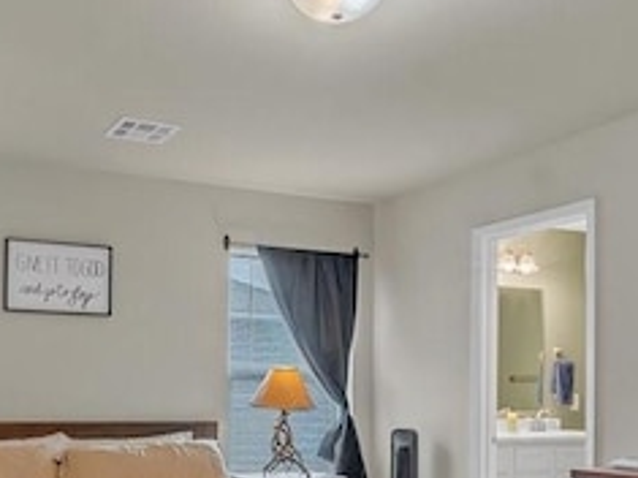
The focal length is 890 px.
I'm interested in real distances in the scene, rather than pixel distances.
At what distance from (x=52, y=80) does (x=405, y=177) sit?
7.96ft

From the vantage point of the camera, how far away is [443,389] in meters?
5.37

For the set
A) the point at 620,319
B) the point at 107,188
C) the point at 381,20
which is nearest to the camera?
the point at 381,20

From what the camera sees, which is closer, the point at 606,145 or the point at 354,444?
the point at 606,145

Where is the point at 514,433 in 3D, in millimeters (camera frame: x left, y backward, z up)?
(-1320, -6083, -1338)

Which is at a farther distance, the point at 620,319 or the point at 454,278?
the point at 454,278

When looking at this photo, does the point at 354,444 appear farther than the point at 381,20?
Yes

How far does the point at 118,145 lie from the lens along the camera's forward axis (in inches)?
187

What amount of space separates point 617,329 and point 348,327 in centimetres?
203

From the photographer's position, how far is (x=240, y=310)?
5.75m

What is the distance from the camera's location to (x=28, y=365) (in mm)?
4880

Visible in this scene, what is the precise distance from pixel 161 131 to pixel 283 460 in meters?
2.23

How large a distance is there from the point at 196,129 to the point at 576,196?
1922 mm

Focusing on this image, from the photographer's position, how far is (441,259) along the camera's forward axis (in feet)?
18.2

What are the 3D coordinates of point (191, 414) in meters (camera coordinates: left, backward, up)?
(0.79, -5.33, -1.08)

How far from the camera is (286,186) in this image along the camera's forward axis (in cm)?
572

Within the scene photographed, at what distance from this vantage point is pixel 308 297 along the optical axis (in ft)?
19.3

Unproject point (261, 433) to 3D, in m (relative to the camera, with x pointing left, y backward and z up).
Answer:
(0.38, -5.67, -1.27)

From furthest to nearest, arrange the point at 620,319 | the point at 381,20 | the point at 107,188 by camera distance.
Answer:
the point at 107,188
the point at 620,319
the point at 381,20

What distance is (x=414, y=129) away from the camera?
454cm

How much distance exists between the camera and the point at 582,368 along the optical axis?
6695 mm

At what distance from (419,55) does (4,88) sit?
1750mm

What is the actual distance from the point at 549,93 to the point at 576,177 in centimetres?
73
